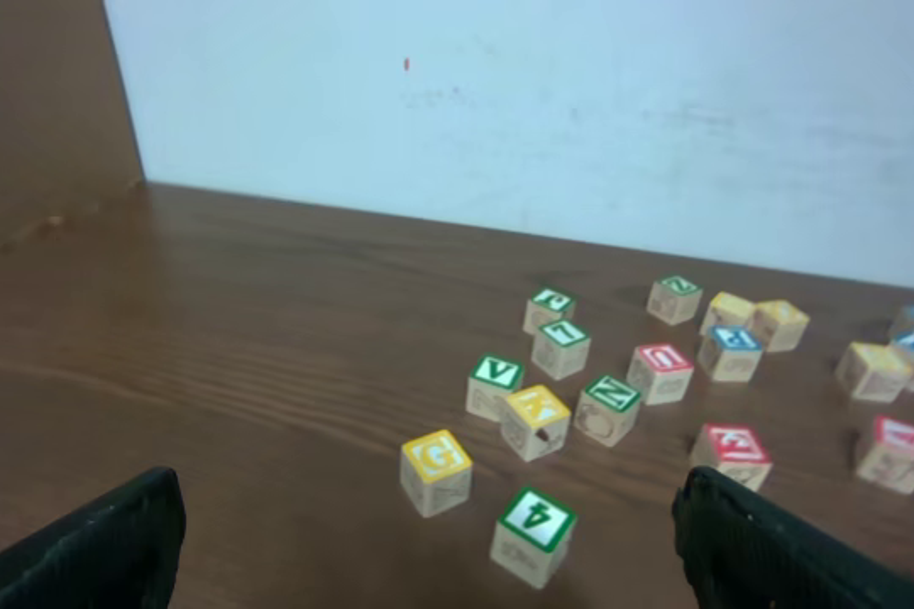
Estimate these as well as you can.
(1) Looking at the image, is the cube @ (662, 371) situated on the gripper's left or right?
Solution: For the cube @ (662, 371), it's right.
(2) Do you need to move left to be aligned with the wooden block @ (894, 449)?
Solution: no
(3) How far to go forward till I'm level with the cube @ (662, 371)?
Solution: 24.5 cm forward.
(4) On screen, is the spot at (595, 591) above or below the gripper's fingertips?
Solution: The spot at (595, 591) appears below the gripper's fingertips in the picture.
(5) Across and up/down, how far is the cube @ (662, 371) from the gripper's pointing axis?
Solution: It's 16.0 cm right and 13.3 cm down in the gripper's frame.
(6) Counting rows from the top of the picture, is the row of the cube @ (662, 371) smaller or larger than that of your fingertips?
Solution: The row number is smaller for the cube @ (662, 371).
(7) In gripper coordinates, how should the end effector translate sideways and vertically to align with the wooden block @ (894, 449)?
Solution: It's 27.7 cm right and 14.6 cm down.
